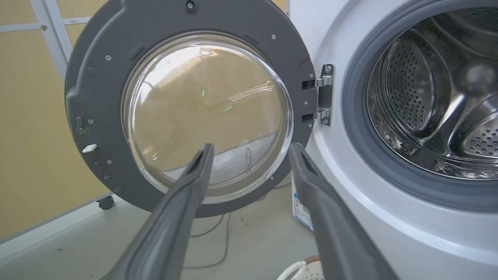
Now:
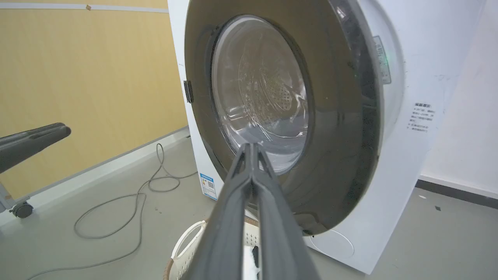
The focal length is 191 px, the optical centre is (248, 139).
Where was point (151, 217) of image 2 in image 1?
[237, 228]
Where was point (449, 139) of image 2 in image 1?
out of view
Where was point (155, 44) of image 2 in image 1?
hidden
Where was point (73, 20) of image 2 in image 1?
hidden
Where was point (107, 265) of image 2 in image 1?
[194, 269]
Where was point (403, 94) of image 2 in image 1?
out of view
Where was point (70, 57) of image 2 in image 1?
hidden
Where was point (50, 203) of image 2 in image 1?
hidden
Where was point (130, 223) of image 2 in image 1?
[217, 227]
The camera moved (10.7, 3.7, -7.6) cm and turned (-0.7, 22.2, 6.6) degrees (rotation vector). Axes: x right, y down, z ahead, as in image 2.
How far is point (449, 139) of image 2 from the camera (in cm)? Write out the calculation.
Same point in image 1: out of view, so can't triangulate
Estimated depth ≈ 66.2 cm
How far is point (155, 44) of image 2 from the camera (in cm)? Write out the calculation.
Same point in image 1: hidden, so can't triangulate
Estimated depth ≈ 102.0 cm
